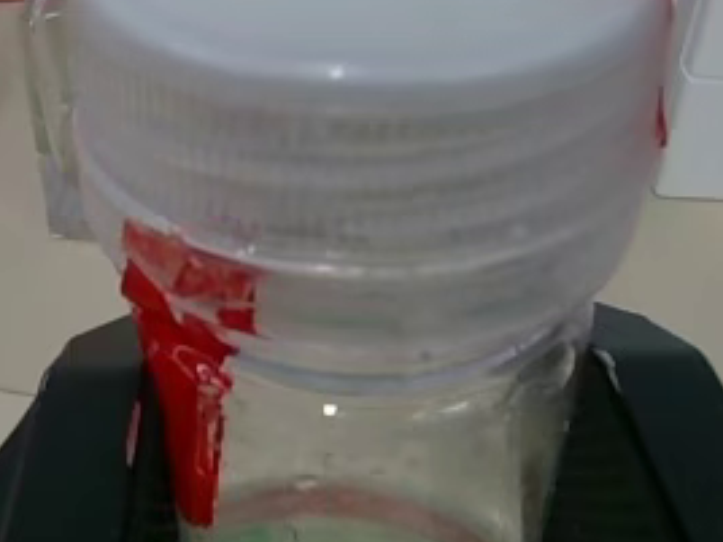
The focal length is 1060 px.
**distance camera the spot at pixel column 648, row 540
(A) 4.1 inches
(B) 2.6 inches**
B

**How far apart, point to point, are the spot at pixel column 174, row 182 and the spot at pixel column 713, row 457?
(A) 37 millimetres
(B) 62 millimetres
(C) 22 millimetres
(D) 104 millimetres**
A

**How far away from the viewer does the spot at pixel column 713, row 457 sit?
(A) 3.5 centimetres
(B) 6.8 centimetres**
B

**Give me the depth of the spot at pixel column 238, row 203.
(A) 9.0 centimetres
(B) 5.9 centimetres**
B

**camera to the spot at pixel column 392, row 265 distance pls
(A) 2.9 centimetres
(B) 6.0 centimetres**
B

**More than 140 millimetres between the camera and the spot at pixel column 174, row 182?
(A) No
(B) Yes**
A

